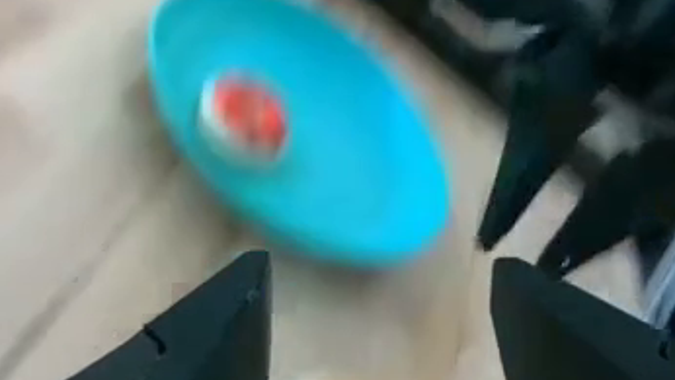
the light-blue plate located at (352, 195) separation from fingertips	26cm
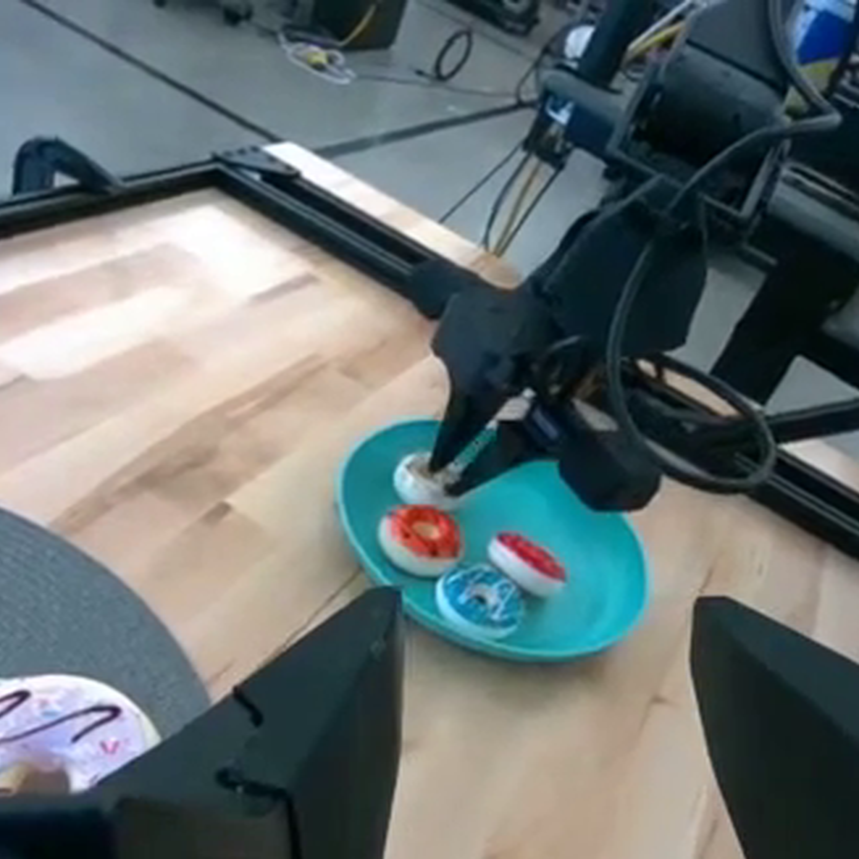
the pink-frosted donut located at (51, 723) separation from fingertips	28cm
